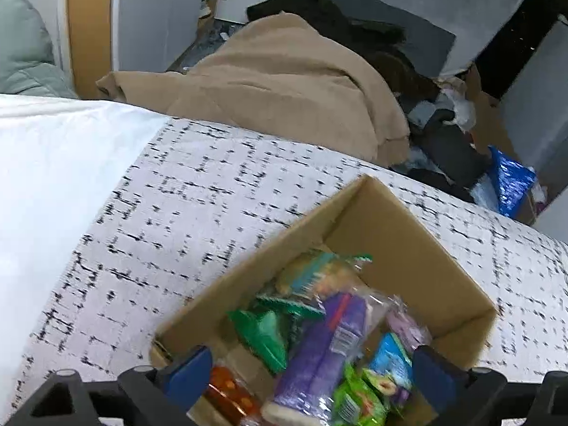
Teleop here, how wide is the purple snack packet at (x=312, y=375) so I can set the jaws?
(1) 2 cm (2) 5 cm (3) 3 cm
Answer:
3
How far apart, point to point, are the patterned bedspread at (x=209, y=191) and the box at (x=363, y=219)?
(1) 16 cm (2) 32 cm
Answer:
1
